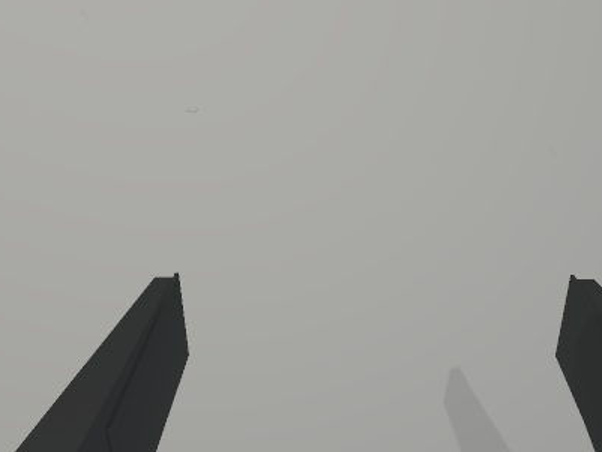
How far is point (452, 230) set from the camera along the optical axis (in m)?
0.276

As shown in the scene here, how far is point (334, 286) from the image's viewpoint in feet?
0.925

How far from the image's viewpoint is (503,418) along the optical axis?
0.296 m

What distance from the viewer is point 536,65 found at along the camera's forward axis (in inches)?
10.24

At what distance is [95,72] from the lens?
0.262 metres

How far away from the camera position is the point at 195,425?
296mm

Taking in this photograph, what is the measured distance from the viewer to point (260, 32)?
25.8cm

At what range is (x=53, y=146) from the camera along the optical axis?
269 mm

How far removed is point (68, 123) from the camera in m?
0.267
